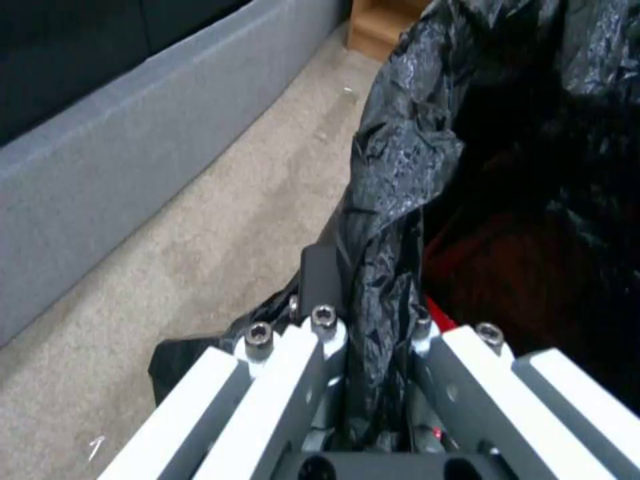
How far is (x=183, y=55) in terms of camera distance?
52.9cm

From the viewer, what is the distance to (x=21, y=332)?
1.423 ft

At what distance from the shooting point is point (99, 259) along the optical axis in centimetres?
49.7

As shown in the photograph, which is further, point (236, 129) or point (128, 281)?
point (236, 129)

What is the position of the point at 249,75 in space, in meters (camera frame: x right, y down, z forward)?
(-0.150, -0.258, 0.679)

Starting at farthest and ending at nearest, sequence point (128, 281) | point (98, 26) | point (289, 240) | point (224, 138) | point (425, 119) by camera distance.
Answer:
point (224, 138) → point (289, 240) → point (128, 281) → point (98, 26) → point (425, 119)

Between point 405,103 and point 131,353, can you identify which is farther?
point 131,353

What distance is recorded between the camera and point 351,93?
35.17 inches

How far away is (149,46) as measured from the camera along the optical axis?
486 mm

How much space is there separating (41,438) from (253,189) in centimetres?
41.7

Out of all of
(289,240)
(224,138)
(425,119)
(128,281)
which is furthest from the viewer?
(224,138)

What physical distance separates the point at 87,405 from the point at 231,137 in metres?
0.444

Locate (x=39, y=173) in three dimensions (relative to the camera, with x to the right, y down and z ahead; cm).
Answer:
(-33.1, -5.8, 37.7)

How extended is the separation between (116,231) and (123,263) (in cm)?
3.9

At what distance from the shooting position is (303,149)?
0.735m

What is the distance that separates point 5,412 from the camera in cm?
38.6

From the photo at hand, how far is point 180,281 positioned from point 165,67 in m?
0.253

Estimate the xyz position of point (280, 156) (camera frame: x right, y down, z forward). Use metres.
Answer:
(-0.088, -0.135, 0.710)

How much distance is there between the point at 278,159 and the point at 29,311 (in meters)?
0.453

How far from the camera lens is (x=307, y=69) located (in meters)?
0.922

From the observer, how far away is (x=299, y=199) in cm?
64.6

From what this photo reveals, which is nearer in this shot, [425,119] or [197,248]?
[425,119]

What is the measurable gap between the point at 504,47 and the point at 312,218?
1.603 feet
